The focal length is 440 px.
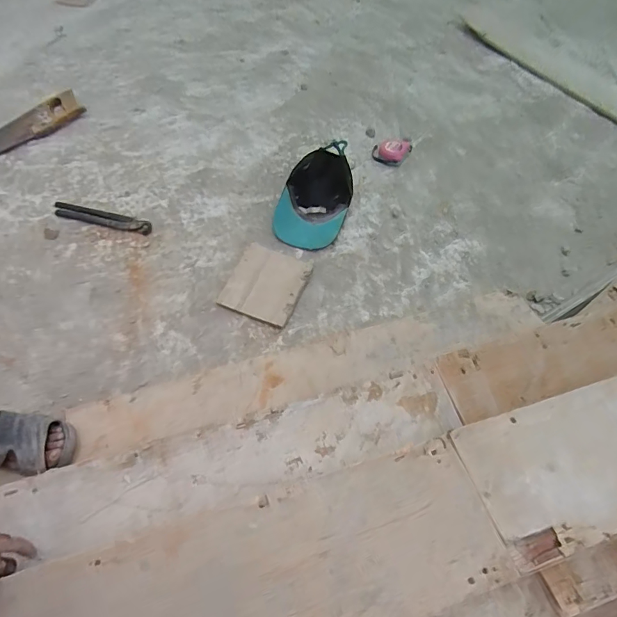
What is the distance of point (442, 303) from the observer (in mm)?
1078

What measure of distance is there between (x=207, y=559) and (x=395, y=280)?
771 millimetres

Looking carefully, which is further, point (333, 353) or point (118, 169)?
point (118, 169)

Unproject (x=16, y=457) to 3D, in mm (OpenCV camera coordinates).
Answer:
(-528, 270, 804)

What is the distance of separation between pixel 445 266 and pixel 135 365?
779mm

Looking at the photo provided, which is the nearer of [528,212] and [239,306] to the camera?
[239,306]

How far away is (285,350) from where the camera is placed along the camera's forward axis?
3.193 ft

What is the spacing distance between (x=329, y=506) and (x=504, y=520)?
8.06 inches

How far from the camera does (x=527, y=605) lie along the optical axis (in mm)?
541

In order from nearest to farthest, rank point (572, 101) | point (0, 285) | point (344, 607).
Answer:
point (344, 607) → point (0, 285) → point (572, 101)

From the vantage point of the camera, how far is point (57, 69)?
164.4cm

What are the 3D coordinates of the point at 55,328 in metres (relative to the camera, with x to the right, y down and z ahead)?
(-0.570, 0.045, 1.000)

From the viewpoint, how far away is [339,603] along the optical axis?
0.477 meters

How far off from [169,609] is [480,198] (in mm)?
1222

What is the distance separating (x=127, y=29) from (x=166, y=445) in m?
1.821

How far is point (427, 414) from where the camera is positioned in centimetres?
64.4

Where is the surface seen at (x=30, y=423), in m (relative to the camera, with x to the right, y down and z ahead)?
(-0.526, 0.217, 0.841)

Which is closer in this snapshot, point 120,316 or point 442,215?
point 120,316

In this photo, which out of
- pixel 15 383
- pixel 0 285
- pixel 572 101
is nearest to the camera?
pixel 15 383

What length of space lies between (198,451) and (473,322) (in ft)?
2.192

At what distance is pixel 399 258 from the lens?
115.0 centimetres

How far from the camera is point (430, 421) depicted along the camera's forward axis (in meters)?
0.639

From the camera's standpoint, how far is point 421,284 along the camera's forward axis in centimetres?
110.3
